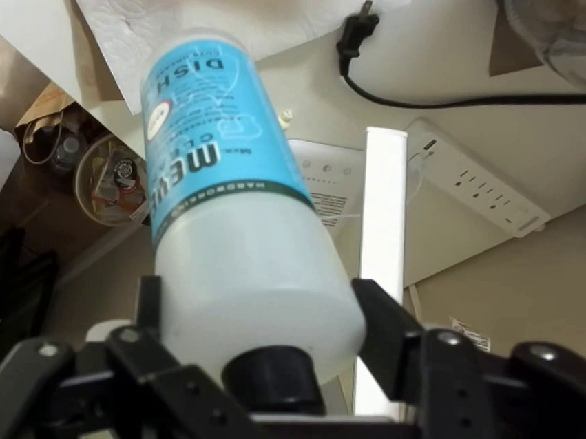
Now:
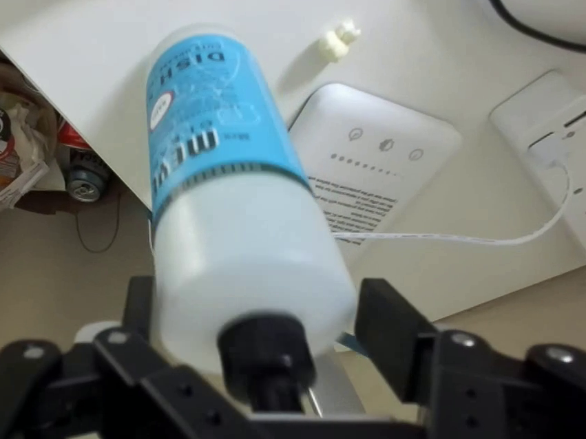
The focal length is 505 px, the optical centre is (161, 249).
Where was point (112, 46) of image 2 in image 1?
hidden
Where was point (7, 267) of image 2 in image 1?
[141, 271]
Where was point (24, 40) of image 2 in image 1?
[134, 138]
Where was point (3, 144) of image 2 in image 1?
[133, 182]
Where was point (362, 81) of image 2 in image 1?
[306, 136]
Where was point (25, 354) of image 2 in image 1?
on the gripper
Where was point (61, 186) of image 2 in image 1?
hidden
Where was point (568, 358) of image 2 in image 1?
on the gripper
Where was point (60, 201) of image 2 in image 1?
hidden
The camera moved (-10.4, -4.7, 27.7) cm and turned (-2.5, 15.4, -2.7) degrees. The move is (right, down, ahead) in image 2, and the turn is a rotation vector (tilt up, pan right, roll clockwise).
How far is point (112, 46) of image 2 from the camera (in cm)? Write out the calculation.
In image 1: hidden, so can't triangulate
Estimated depth ≈ 26.9 cm
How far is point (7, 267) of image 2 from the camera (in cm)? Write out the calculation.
In image 1: (141, 271)
Lens distortion: small
Without the rotation = (141, 271) rotated by (2.5, -15.4, 2.7) degrees = (0, 245)
Shift in y = 245 − 267 = -22 px
Pixels from centre = 245 − 249 = -4 px
Depth = (focal length × move down − pixels from centre × move ahead) ÷ shift = (505 × (-4.7) − (-4) × 27.7) ÷ (-22) = (-2373.5 − (-110.8)) ÷ (-22) = -2262.7 ÷ (-22) = 102.8 cm
